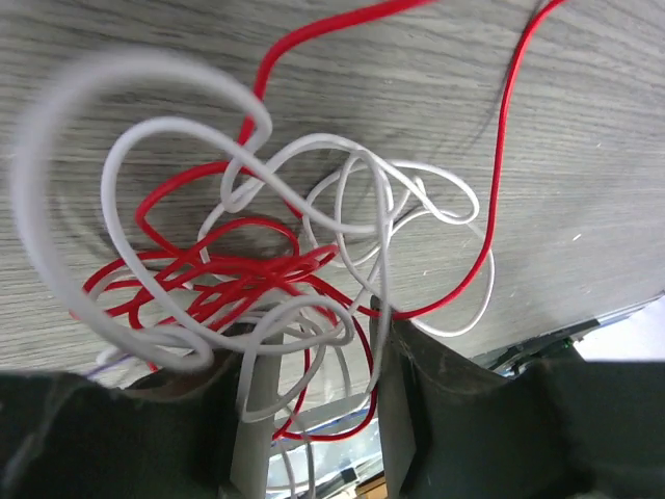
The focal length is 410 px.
Operator: Estimate how far from the lens pixel (451, 265) is.
A) 19.3 cm B) 42.9 cm C) 28.8 cm
Robot: A
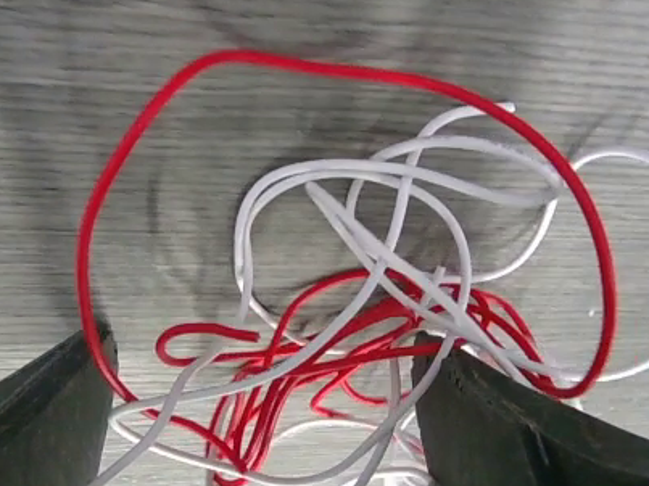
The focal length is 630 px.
Operator: Estimate how far from the lens pixel (615, 375) is.
A) 69.2 cm B) 19.7 cm C) 36.9 cm
Robot: B
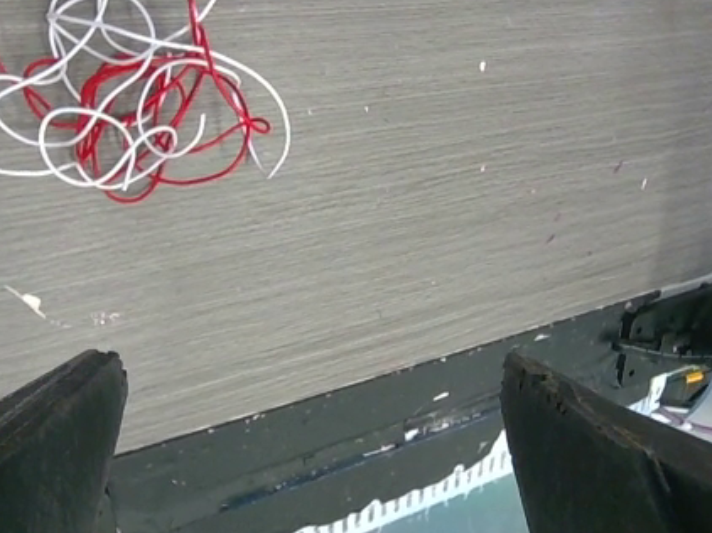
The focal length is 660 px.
Operator: Estimate how far from the lens pixel (701, 76) is.
A) 34.0 cm B) 49.1 cm C) 23.6 cm D) 70.9 cm
Robot: B
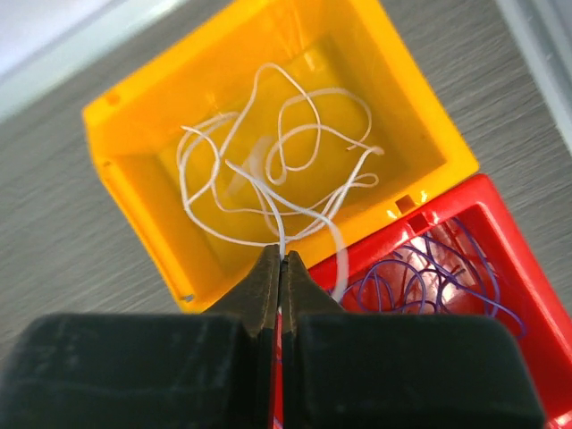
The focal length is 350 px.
Operator: Estimate how far from the lens pixel (452, 150) is.
A) 8.7 cm B) 14.8 cm
Robot: B
